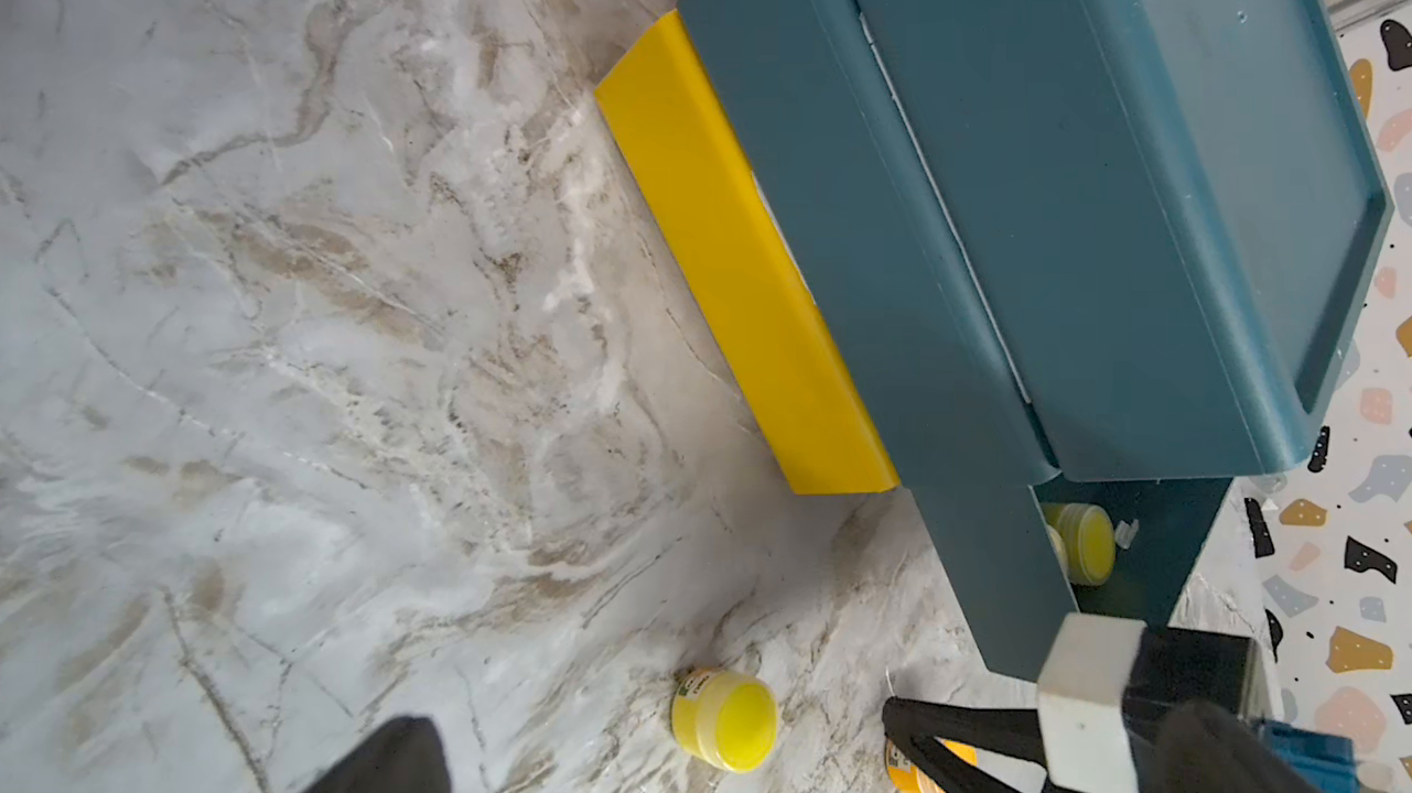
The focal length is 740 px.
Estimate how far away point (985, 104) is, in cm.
20.9
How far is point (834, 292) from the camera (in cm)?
28.1
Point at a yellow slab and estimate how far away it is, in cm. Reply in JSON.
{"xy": [655, 95], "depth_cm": 29.6}
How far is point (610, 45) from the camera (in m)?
0.351
